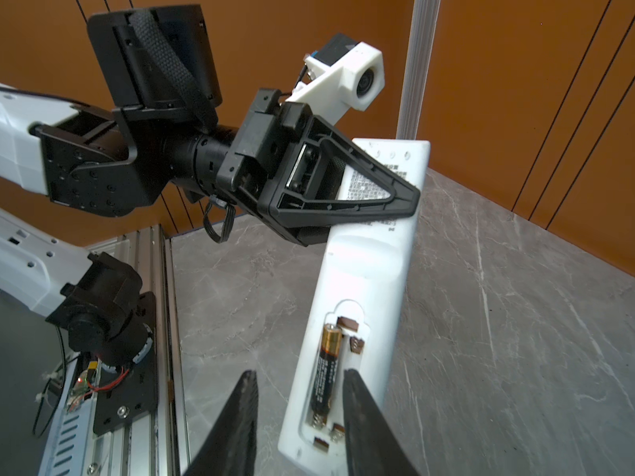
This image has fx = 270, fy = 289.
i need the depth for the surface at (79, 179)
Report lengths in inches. 7.4 in
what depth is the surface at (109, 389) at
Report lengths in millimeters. 344 mm
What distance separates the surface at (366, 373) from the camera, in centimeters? 13.8 cm
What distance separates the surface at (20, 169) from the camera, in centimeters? 18.6 cm
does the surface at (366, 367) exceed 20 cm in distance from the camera no
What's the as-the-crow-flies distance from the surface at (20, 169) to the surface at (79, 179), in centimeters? 4.4 cm
